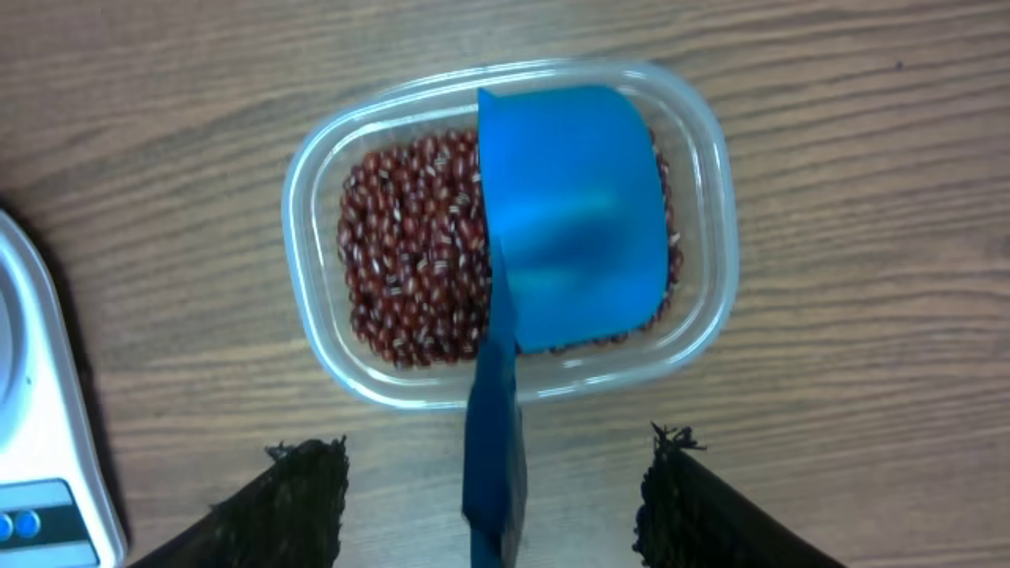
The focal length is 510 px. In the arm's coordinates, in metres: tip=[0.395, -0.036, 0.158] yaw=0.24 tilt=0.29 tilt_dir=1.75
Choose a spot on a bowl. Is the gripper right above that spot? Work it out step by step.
Bowl: pixel (430, 104)
Spot straight below the gripper: (497, 305)
Offset right in the picture ≈ -0.024 m
Offset up in the picture ≈ 0.084 m
Picture right, in the arm's axes = (cos(yaw), sin(yaw)) = (cos(0.24), sin(0.24)) = (0.971, 0.238)
Picture up, in the arm's axes = (-sin(yaw), cos(yaw)) = (-0.238, 0.971)
Move = offset right × picture right + offset up × picture up = -0.024 × (0.971, 0.238) + 0.084 × (-0.238, 0.971) = (-0.043, 0.076) m
New position = tip + move = (0.395, -0.036) + (-0.043, 0.076) = (0.352, 0.040) m
Distance to move = √((-0.043)² + 0.076²) = 0.087 m
Lined up (within 0.02 m)? 0.087 ≥ 0.02, so no
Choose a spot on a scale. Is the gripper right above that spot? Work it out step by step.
Scale: pixel (60, 530)
Spot straight below the gripper: (497, 305)
Offset right in the picture ≈ -0.223 m
Offset up in the picture ≈ -0.115 m
Picture right, in the arm's axes = (cos(yaw), sin(yaw)) = (cos(0.24), sin(0.24)) = (0.971, 0.238)
Picture up, in the arm's axes = (-sin(yaw), cos(yaw)) = (-0.238, 0.971)
Move = offset right × picture right + offset up × picture up = -0.223 × (0.971, 0.238) + (-0.115) × (-0.238, 0.971) = (-0.189, -0.165) m
New position = tip + move = (0.395, -0.036) + (-0.189, -0.165) = (0.206, -0.201) m
Distance to move = √((-0.189)² + (-0.165)²) = 0.251 m
Lined up (within 0.02 m)? 0.251 ≥ 0.02, so no
